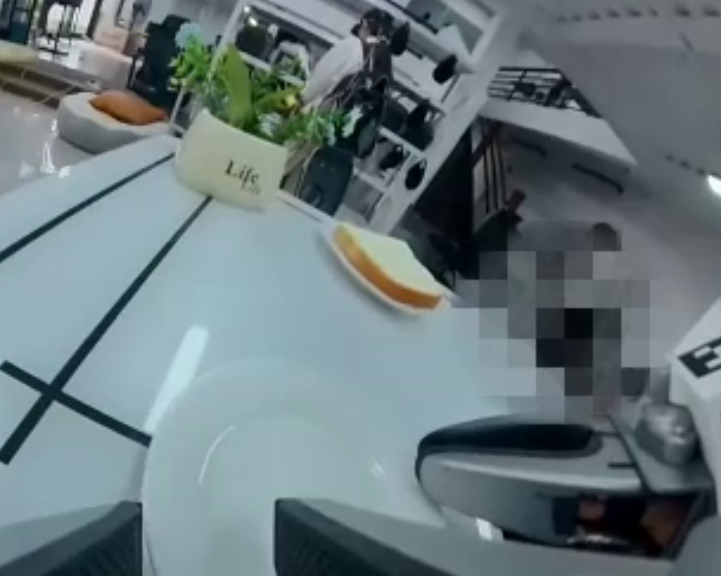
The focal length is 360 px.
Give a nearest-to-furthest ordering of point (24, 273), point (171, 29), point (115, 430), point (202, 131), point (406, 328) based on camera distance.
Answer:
1. point (115, 430)
2. point (24, 273)
3. point (202, 131)
4. point (406, 328)
5. point (171, 29)

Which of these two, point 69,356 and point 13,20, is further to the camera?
point 13,20

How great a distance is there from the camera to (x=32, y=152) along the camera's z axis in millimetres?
1533

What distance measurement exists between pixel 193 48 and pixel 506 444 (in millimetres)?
460

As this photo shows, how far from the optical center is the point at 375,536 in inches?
2.85

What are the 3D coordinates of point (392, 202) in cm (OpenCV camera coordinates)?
(33.0, -83.3, 369.5)

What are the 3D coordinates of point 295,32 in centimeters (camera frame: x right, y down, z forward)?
(-37.9, -217.6, 276.0)

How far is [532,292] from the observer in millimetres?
3429

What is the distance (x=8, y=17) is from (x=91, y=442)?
5.479 meters

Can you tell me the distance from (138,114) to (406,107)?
2.204m

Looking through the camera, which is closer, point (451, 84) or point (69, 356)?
point (69, 356)

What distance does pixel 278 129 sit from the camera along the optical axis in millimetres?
392

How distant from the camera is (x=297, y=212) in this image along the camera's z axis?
49.6 centimetres

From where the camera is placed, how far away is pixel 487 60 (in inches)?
130.46

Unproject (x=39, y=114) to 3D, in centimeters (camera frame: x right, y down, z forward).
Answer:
(-239.9, -154.4, 197.1)

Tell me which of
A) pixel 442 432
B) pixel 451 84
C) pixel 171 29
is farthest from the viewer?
pixel 451 84

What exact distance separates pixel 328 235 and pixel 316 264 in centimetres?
7.0

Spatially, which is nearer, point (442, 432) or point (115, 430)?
point (115, 430)

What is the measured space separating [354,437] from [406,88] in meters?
3.296

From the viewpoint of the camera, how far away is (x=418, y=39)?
286.3 cm

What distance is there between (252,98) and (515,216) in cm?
402.0

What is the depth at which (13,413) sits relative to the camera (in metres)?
0.086

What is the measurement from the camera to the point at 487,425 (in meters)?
0.206
